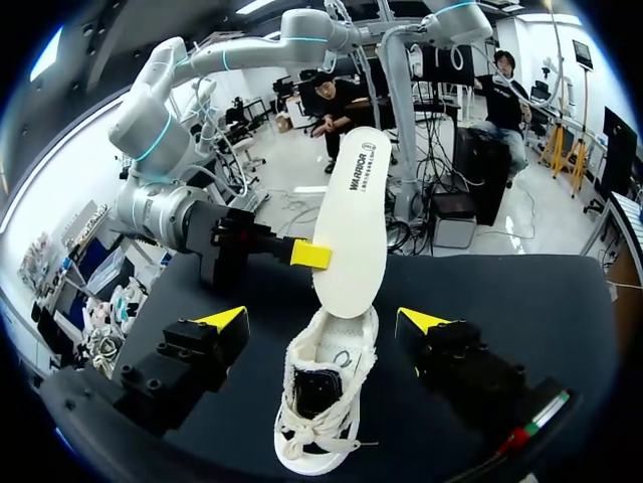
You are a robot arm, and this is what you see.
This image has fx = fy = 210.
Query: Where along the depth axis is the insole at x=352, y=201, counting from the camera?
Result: 9.0 inches.
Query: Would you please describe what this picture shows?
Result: In a bright room full of equipment and cables, a robot arm with yellow-tipped jaws holds a pale insole over a white shoe on a dark table, while two people in dark tops sit in the background.
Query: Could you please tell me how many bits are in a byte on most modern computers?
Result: Eight bits
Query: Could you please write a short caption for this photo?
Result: A robotic gripper holds an insole above a white lace-up shoe in a busy lab.
